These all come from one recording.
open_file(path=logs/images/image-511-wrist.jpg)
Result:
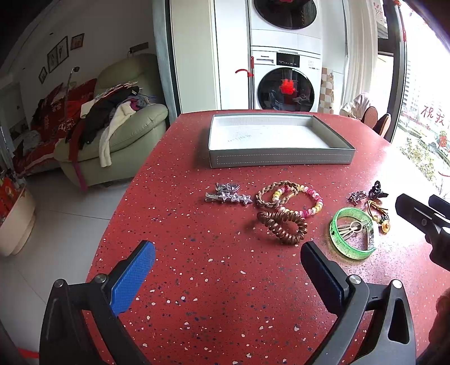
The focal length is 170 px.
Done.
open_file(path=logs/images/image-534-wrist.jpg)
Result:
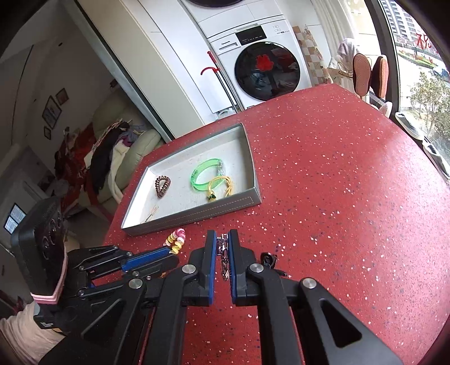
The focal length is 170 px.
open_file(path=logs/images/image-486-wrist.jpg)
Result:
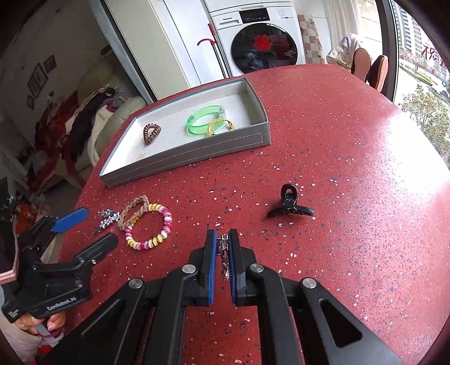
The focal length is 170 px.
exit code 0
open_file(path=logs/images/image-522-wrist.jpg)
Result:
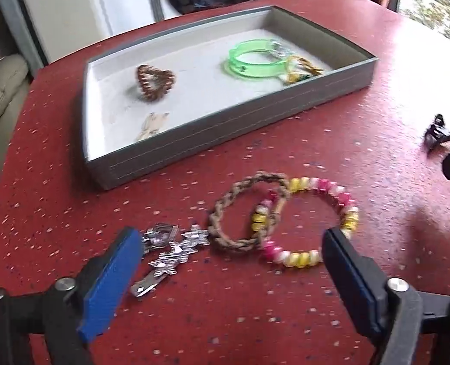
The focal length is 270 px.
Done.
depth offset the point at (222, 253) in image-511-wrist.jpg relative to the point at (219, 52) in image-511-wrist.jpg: -87.0cm
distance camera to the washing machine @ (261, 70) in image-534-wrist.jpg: 100.5cm
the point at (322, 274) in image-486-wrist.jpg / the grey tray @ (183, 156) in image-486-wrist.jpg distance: 21.3cm
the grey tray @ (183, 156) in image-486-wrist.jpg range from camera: 23.0cm
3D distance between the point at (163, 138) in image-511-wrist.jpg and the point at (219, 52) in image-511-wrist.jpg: 115.2cm
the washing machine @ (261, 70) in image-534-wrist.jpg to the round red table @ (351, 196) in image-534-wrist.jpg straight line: 121.9cm
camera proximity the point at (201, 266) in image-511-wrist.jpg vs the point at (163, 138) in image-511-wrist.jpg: The point at (201, 266) in image-511-wrist.jpg
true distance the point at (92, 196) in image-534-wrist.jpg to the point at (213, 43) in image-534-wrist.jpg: 148.4cm
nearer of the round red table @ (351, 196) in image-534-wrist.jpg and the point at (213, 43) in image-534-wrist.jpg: The round red table @ (351, 196) in image-534-wrist.jpg
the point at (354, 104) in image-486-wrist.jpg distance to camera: 21.9cm
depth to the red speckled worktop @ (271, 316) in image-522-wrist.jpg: 13.7cm
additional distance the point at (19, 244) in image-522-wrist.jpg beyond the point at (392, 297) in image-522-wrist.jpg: 11.5cm
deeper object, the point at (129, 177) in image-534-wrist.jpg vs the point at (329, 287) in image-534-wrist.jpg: The point at (129, 177) in image-534-wrist.jpg
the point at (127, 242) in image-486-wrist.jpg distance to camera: 18.6cm
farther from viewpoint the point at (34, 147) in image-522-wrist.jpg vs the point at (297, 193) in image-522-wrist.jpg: The point at (34, 147) in image-522-wrist.jpg
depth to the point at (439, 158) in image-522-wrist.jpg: 18.2cm
